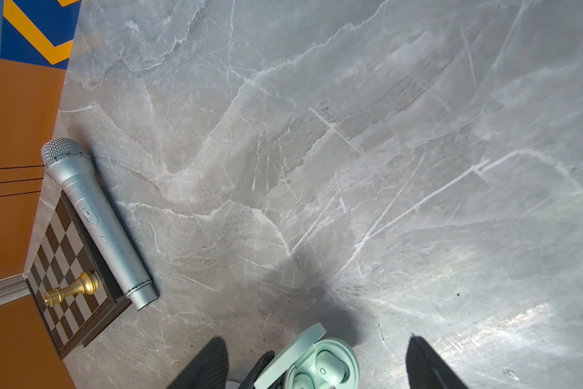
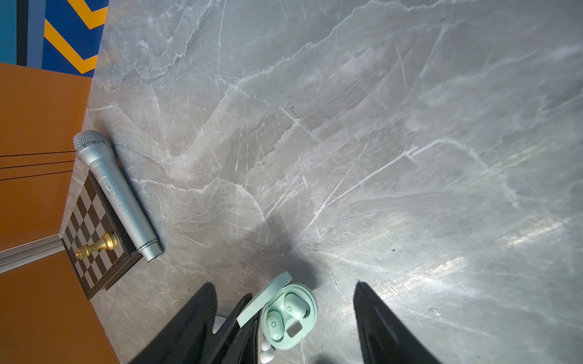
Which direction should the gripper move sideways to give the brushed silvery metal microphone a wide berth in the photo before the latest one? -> Right.
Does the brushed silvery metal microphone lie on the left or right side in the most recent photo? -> Left.
